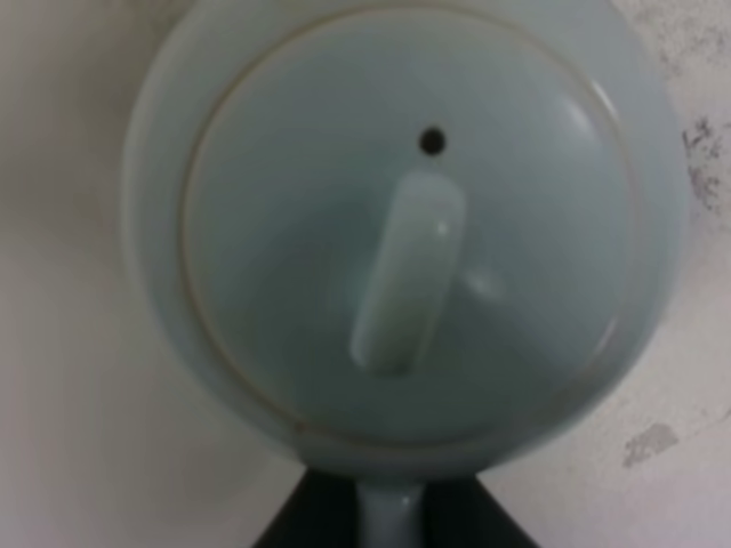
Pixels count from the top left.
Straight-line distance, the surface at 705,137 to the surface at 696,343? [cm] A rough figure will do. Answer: 4
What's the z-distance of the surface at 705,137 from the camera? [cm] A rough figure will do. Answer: 14
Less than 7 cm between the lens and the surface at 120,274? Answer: no
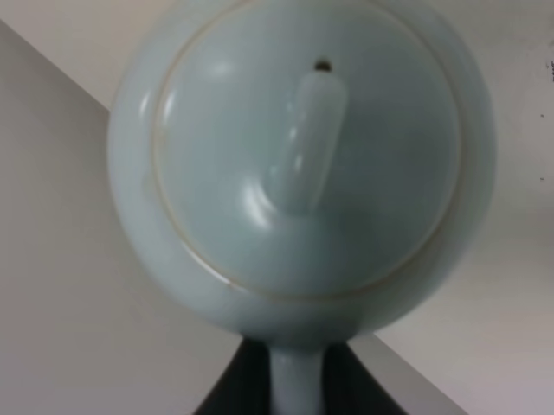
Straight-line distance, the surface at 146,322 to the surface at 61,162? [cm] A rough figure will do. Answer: 12
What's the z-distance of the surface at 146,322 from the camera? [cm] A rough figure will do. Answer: 33
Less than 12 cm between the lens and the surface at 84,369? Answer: no
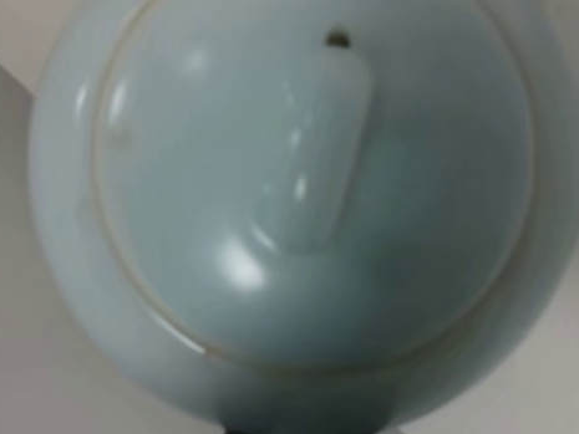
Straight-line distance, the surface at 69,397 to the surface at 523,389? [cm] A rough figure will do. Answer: 19
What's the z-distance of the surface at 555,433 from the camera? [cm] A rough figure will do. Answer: 27
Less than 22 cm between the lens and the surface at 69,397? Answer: no
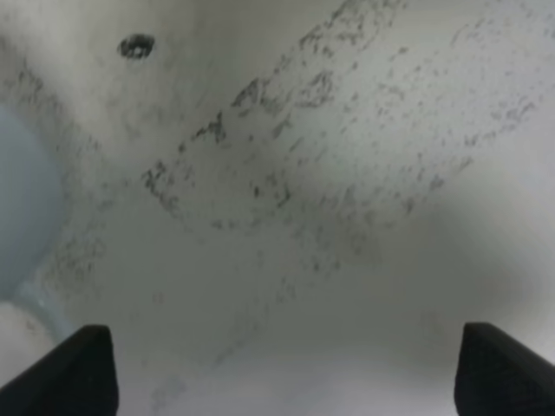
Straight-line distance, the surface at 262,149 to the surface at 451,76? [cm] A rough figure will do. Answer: 6
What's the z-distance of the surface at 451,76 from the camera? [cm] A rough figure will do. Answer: 15
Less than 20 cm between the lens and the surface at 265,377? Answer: yes
